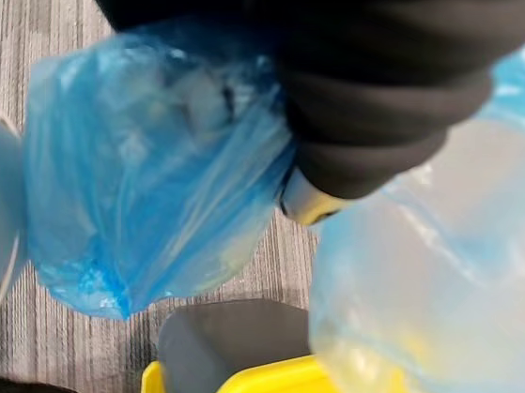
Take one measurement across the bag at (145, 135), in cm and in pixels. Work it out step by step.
Real size: about 9.5 cm
Opposite edges: (121, 34), (184, 295)
Apparent size = sqrt((184 - 121)^2 + (295 - 34)^2) = 268 px
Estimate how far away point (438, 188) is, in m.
0.143
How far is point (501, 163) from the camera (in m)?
0.133
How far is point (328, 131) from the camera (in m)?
0.064
